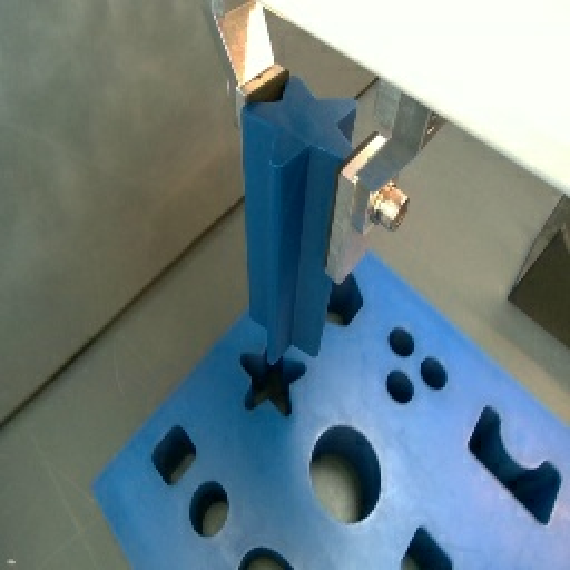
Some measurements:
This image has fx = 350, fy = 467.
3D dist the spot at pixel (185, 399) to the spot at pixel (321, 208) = 15 centimetres
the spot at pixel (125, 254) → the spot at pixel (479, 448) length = 31 centimetres
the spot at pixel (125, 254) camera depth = 31 centimetres
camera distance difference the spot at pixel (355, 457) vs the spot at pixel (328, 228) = 12 centimetres
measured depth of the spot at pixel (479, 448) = 25 centimetres
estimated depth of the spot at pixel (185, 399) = 23 centimetres
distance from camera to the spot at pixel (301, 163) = 12 centimetres
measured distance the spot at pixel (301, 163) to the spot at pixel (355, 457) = 18 centimetres
